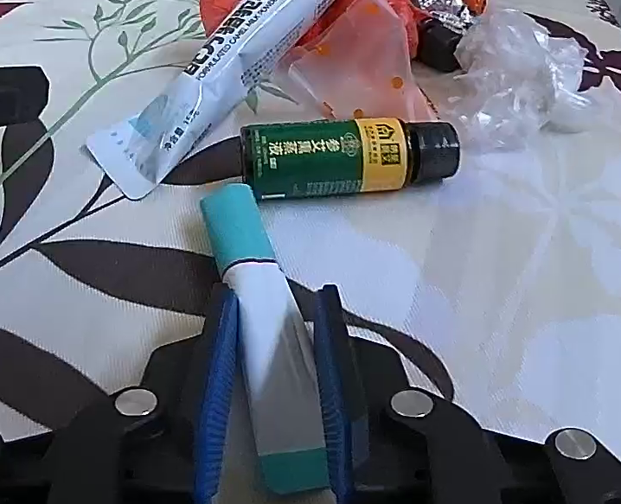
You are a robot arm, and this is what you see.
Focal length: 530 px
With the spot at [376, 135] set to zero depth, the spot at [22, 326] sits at -3 centimeters.
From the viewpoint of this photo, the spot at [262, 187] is 16 centimeters away.
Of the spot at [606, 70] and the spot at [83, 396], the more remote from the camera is the spot at [606, 70].
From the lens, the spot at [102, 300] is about 14 centimeters away.
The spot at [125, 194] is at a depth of 17 centimeters.
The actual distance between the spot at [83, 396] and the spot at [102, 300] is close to 3 centimeters.
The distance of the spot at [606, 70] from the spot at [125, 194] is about 25 centimeters.
